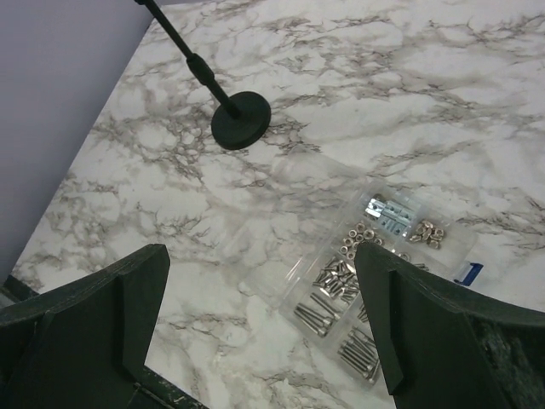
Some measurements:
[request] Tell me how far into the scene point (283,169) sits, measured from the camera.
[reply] Around 50.8 centimetres
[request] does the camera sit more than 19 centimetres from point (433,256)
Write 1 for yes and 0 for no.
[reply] 1
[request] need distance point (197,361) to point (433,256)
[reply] Around 33.1 centimetres
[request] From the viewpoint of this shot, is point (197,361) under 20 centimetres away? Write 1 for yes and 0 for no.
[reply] 0
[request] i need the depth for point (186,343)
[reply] Around 46.4 centimetres
